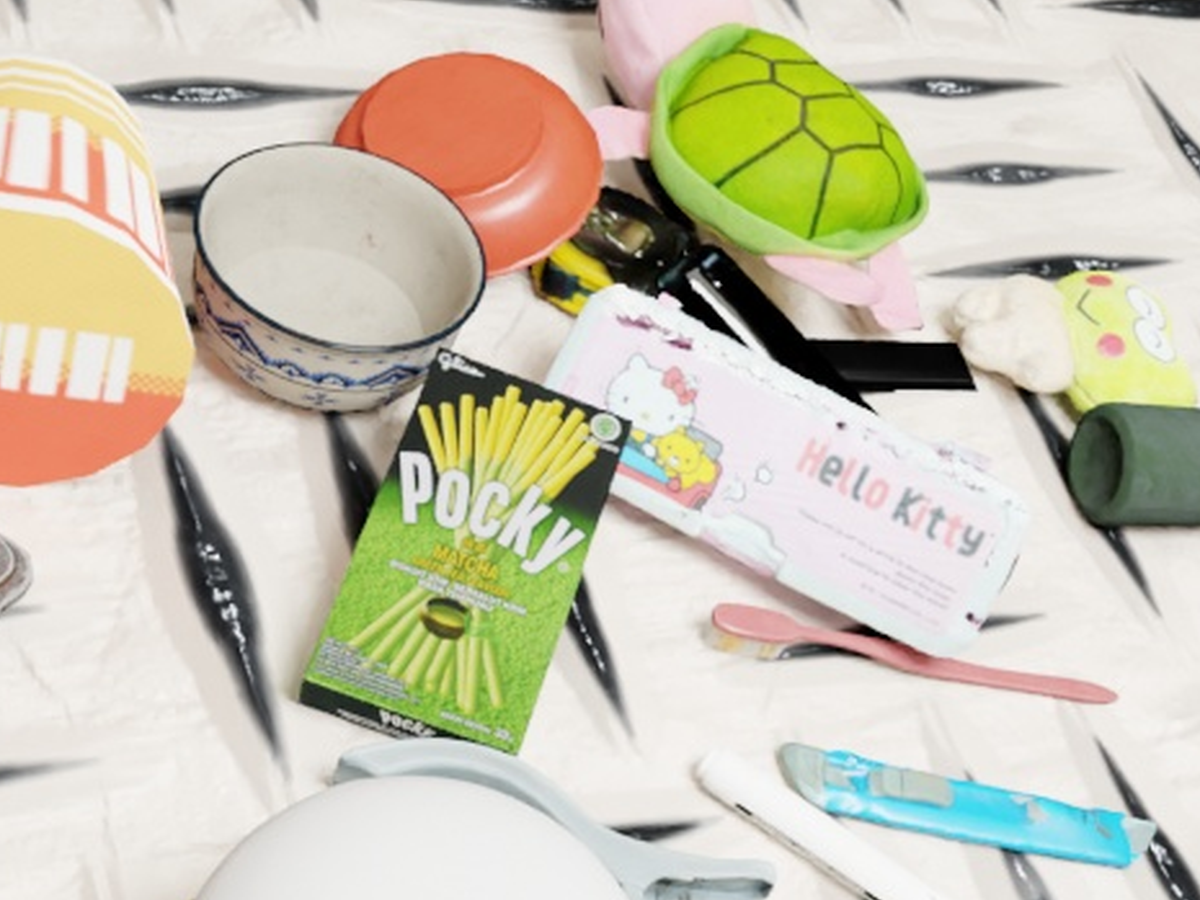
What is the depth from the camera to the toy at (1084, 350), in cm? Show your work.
Edges: (958, 347), (1177, 337)
Physical size across the line of sight ≈ 10.2 cm
Size in pixels = sqrt((1177 - 958)^2 + (347 - 337)^2) = 219 px
Focal length ≈ 2370 px
Depth = focal length * physical size / size in pixels = 2370 * 10.2 / 219 = 110.4 cm
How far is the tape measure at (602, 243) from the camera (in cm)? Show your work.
Edges: (663, 208), (568, 314)
Physical size across the line of sight ≈ 6.3 cm
Size in pixels = sqrt((663 - 568)^2 + (314 - 208)^2) = 142 px
Depth = focal length * physical size / size in pixels = 2370 * 6.3 / 142 = 105.1 cm
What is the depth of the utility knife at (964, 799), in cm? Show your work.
Edges: (778, 768), (1143, 852)
Physical size across the line of sight ≈ 14.5 cm
Size in pixels = sqrt((1143 - 778)^2 + (852 - 768)^2) = 375 px
Depth = focal length * physical size / size in pixels = 2370 * 14.5 / 375 = 91.6 cm
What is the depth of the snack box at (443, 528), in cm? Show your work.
Edges: (536, 383), (402, 737)
Physical size across the line of sight ≈ 14.1 cm
Size in pixels = sqrt((536 - 402)^2 + (737 - 383)^2) = 379 px
Depth = focal length * physical size / size in pixels = 2370 * 14.1 / 379 = 88.2 cm
